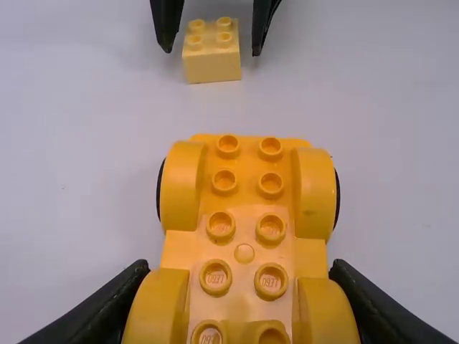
[INFO] required jaw opening for the yellow brick seen at x=211, y=56: 0.032 m
[INFO] the yellow brick seen at x=211, y=56 distance from viewpoint: 0.156 m
